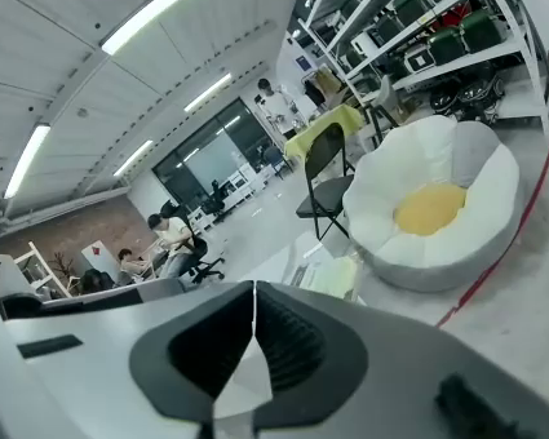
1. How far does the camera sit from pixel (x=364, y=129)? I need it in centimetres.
183.2
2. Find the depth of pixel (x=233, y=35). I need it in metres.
2.562
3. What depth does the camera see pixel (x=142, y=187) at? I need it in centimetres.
461.6
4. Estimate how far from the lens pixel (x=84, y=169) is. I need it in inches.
113.0
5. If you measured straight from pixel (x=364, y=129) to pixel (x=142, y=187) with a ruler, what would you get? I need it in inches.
211.0
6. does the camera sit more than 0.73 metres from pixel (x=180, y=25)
Yes
